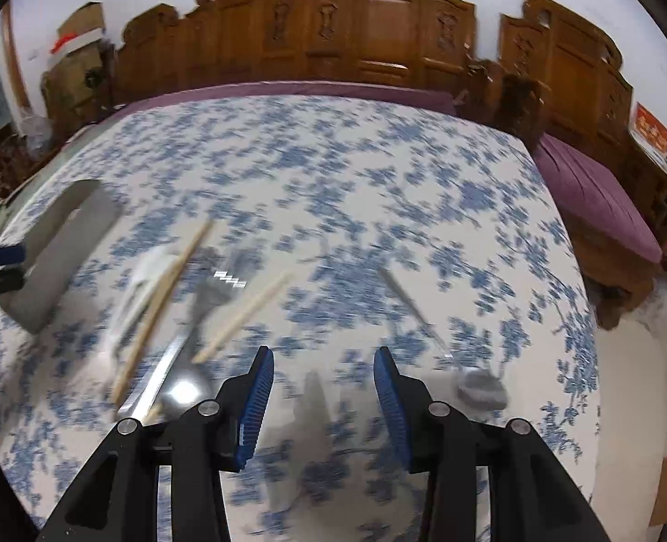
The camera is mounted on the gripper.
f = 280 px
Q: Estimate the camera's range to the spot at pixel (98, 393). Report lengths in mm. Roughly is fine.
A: 153 mm
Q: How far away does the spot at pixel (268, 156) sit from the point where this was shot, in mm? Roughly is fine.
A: 349 mm
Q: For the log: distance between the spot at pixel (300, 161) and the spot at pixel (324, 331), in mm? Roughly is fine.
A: 231 mm
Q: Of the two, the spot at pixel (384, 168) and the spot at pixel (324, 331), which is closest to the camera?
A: The spot at pixel (324, 331)
